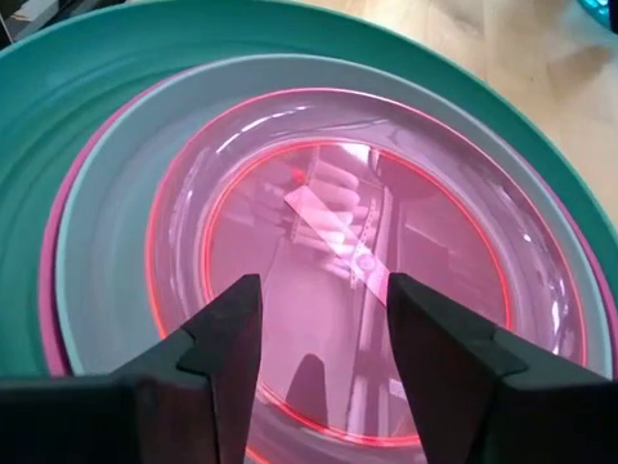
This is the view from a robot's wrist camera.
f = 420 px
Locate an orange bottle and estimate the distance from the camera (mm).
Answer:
Not in this picture
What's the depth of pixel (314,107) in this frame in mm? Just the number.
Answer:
173
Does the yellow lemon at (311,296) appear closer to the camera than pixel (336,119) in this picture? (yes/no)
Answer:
Not visible
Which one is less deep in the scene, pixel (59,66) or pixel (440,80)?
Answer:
pixel (59,66)
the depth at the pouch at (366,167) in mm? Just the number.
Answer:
Not visible
